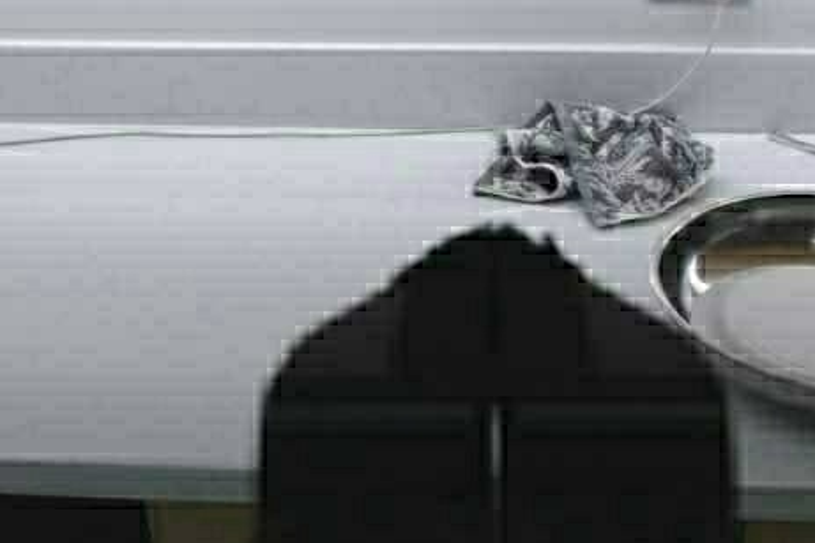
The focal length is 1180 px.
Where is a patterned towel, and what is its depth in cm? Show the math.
Position in the image: (635, 165)
Opposite edges: (500, 134), (698, 188)
Size in the image = √((698 − 500)² + (188 − 134)²) = 205 px
Physical size ≈ 20.4 cm
Distance from the camera = focal length × physical size ÷ size in the image = 1180 × 20.4 ÷ 205 = 117.4 cm
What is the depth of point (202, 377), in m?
0.900
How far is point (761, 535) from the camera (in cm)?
84.1
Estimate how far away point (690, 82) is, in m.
1.248
